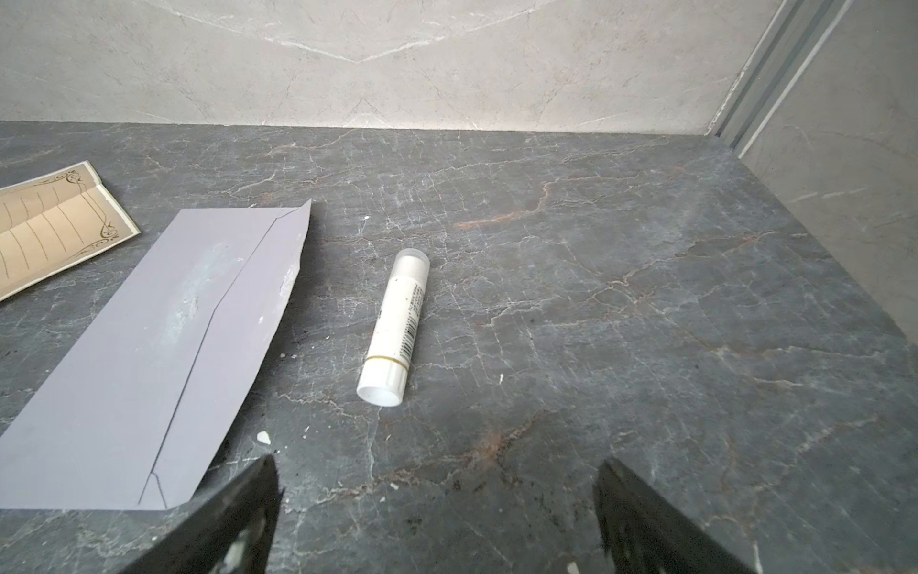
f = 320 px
If I push the envelope from its right side, will it move away from the centre or toward the centre of the photo? Answer in JSON.
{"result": "away from the centre"}
Which side should I shove the envelope from, right or left, so it slides out of the frame across the more distant side edge? Answer in JSON.
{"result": "left"}
